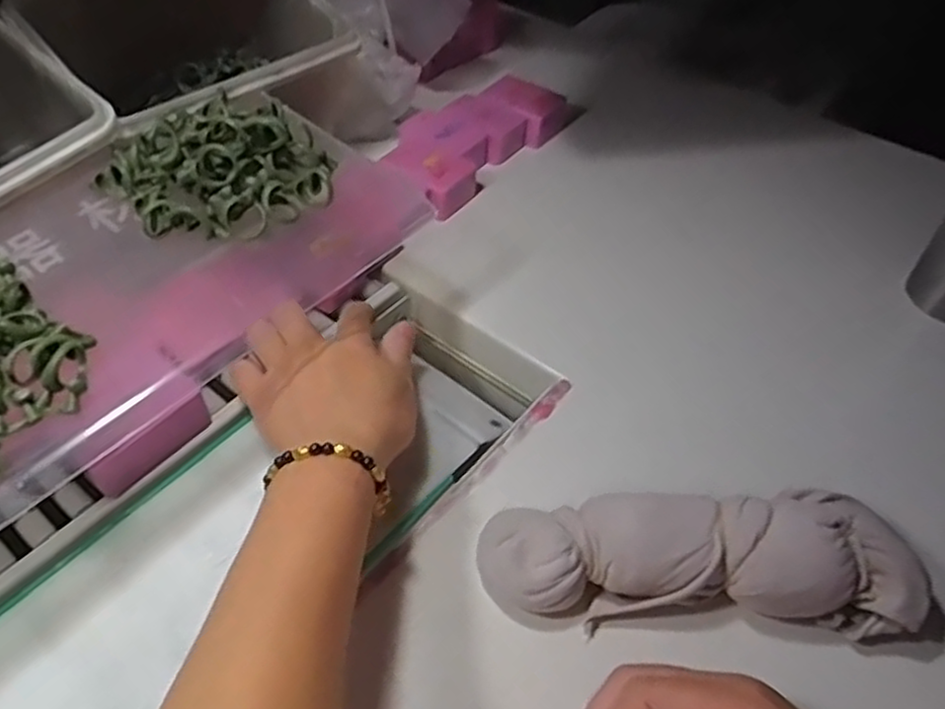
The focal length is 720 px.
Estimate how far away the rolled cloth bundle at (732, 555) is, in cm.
36.0
